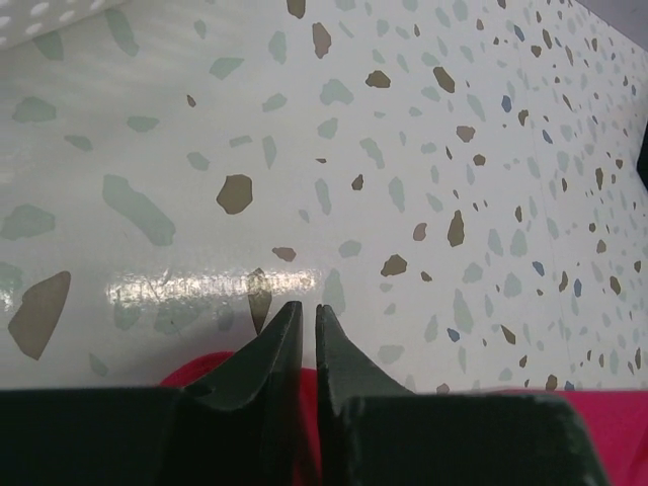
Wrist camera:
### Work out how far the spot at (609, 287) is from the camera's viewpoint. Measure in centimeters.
34.7 cm.

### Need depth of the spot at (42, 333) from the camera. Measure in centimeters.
Estimated at 12.2 cm.

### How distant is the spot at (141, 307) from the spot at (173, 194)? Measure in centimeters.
Close to 4.4 cm.

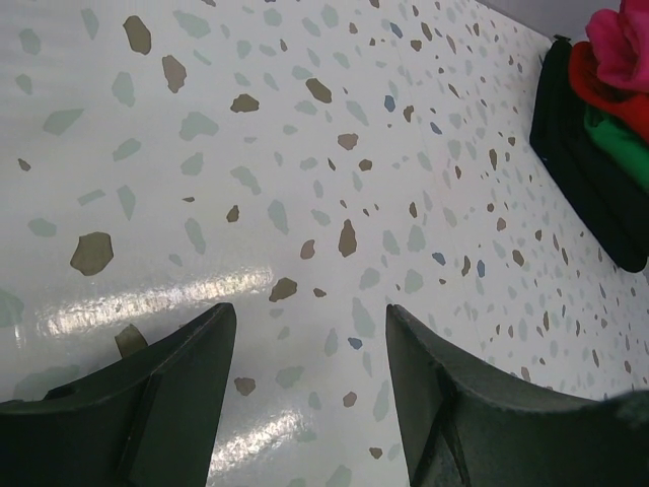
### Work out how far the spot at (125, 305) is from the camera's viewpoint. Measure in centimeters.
16.4 cm.

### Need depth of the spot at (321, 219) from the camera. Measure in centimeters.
Estimated at 24.0 cm.

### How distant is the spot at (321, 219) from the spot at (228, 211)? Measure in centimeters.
Close to 6.0 cm.

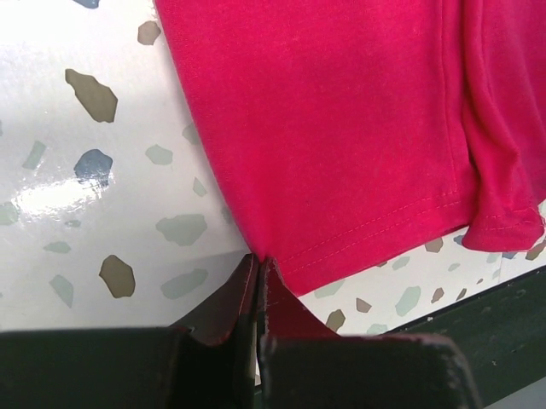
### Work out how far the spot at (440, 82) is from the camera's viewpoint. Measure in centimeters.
14.7 cm.

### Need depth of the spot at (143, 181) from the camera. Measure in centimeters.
Estimated at 12.6 cm.

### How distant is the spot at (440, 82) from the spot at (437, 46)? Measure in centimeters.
Close to 1.5 cm.

